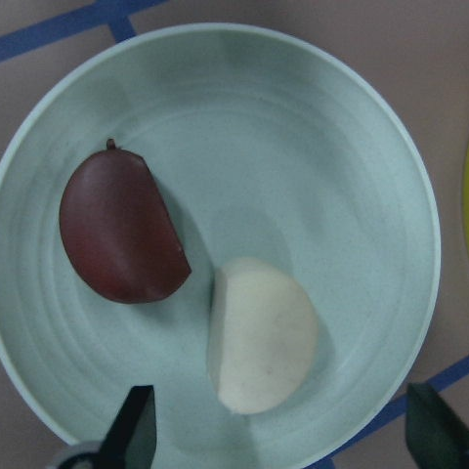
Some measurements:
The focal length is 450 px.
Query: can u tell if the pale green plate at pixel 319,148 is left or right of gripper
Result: right
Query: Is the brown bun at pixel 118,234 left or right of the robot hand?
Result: left
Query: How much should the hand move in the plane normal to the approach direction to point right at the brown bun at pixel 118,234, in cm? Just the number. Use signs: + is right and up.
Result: (-5.8, 5.7)
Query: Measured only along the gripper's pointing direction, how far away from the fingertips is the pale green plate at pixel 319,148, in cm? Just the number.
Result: 6.8
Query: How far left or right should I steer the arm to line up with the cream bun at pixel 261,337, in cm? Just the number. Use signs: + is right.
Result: -0.5
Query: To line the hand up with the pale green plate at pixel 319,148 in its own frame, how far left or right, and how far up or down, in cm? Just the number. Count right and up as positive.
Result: (2.4, 9.4)
